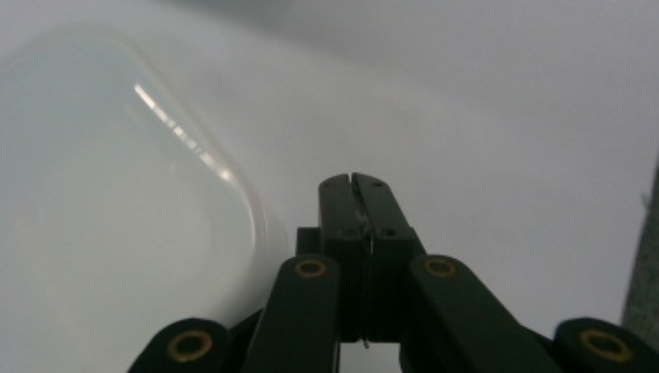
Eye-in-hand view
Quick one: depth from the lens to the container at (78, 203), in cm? 18.9cm.
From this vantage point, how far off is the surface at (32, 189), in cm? 19.2cm.
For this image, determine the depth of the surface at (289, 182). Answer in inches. 7.4in.
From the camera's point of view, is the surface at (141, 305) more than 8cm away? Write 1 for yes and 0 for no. 1
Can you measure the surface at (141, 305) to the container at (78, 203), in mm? 63mm.
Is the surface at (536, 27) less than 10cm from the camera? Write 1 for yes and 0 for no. 0
